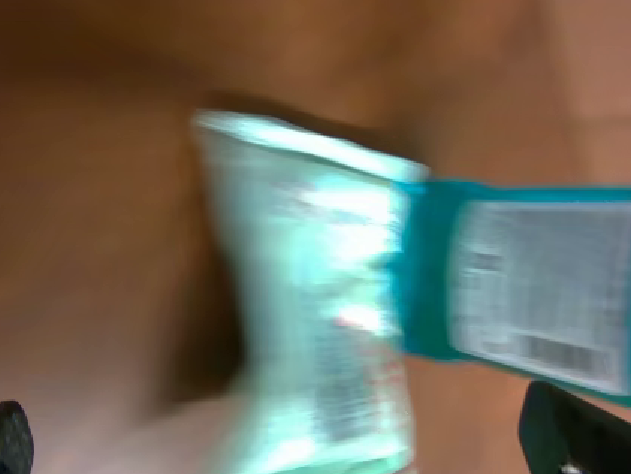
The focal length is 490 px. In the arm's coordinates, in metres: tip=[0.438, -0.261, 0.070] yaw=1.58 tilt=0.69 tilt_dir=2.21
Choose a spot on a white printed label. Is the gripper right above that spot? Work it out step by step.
White printed label: at (545, 257)
Going straight down, the gripper lands at: (134, 355)
Offset right in the image ≈ 0.113 m
Offset up in the image ≈ 0.032 m
Image right, in the arm's axes = (cos(yaw), sin(yaw)) = (cos(1.58), sin(1.58)) = (-0.009, 1.000)
Image up, in the arm's axes = (-sin(yaw), cos(yaw)) = (-1.000, -0.009)
Move = offset right × image right + offset up × image up = 0.113 × (-0.009, 1.000) + 0.032 × (-1.000, -0.009) = (-0.033, 0.113) m
New position = tip + move = (0.438, -0.261) + (-0.033, 0.113) = (0.405, -0.148) m
Distance to move = √((-0.033)² + 0.113²) = 0.118 m
Lined up (within 0.02 m)? 0.118 ≥ 0.02, so no
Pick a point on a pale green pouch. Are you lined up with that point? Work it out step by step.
Pale green pouch: at (308, 199)
Going straight down, the gripper lands at: (134, 355)
Offset right in the image ≈ 0.059 m
Offset up in the image ≈ 0.052 m
Image right, in the arm's axes = (cos(yaw), sin(yaw)) = (cos(1.58), sin(1.58)) = (-0.009, 1.000)
Image up, in the arm's axes = (-sin(yaw), cos(yaw)) = (-1.000, -0.009)
Move = offset right × image right + offset up × image up = 0.059 × (-0.009, 1.000) + 0.052 × (-1.000, -0.009) = (-0.053, 0.059) m
New position = tip + move = (0.438, -0.261) + (-0.053, 0.059) = (0.385, -0.202) m
Distance to move = √((-0.053)² + 0.059²) = 0.079 m
Lined up (within 0.02 m)? 0.079 ≥ 0.02, so no
